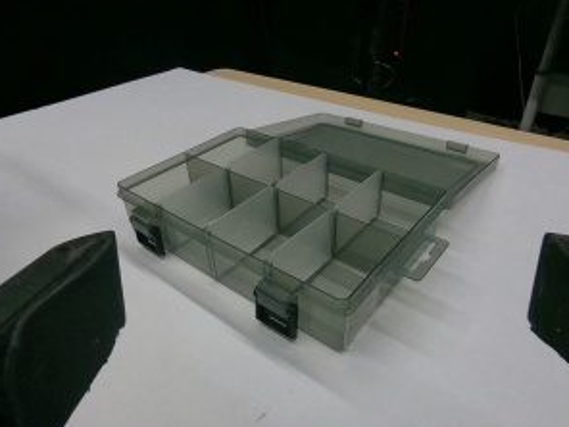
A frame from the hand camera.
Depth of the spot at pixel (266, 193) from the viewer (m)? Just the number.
0.283

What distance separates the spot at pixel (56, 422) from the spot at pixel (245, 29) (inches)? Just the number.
61.6

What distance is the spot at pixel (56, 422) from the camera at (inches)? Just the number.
2.4

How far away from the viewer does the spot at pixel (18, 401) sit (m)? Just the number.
0.054

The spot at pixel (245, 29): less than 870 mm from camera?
no

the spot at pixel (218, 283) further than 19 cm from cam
yes

